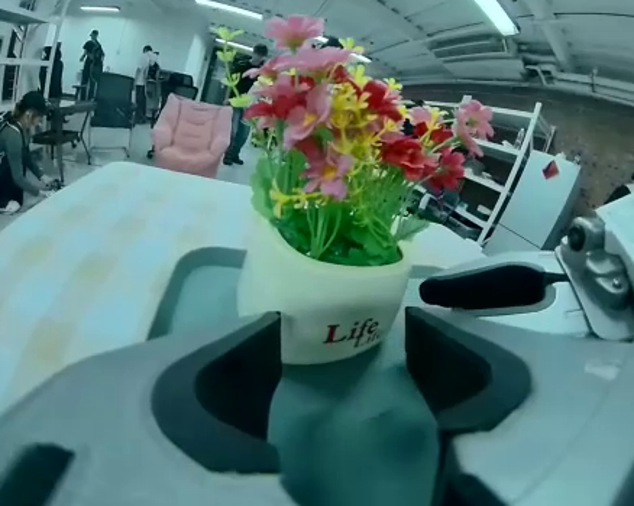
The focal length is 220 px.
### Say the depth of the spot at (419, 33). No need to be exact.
6 ft

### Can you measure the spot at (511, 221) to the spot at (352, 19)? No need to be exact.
13 ft

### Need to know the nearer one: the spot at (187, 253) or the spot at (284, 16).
The spot at (187, 253)

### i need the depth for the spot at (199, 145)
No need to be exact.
5 ft

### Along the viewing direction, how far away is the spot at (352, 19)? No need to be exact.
8 ft

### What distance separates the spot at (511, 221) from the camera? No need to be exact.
5 ft

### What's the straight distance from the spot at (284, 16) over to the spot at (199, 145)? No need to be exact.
12 ft

